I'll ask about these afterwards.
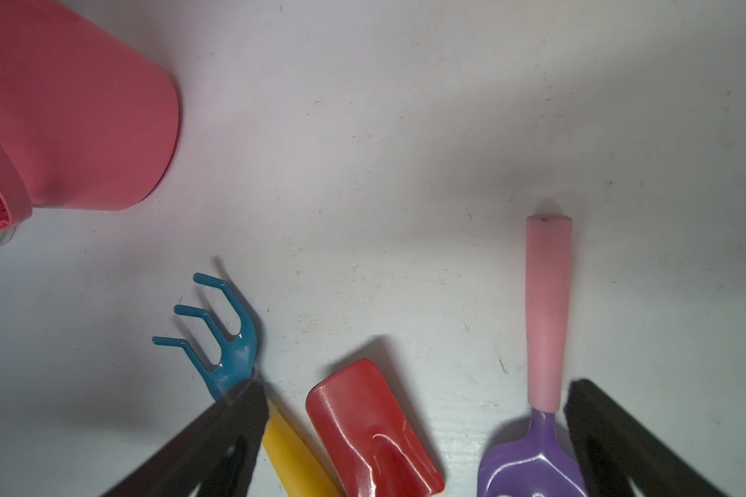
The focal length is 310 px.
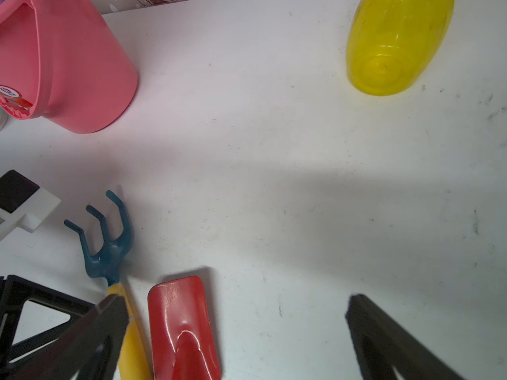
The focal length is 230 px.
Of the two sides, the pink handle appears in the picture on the left.
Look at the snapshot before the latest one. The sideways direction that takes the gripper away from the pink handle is left.
